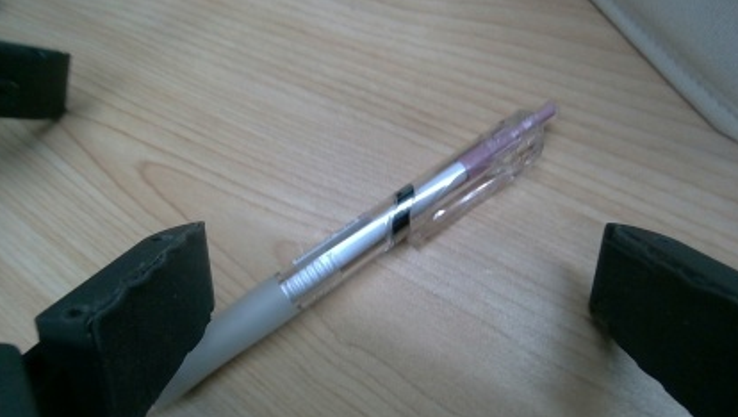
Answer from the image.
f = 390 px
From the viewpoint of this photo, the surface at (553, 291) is 10 centimeters away.
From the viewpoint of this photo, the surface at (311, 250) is 10 centimeters away.
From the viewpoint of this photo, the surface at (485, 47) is 14 centimeters away.
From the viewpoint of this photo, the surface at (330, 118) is 13 centimeters away.
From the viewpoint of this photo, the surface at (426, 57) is 14 centimeters away.
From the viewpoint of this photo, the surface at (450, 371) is 9 centimeters away.
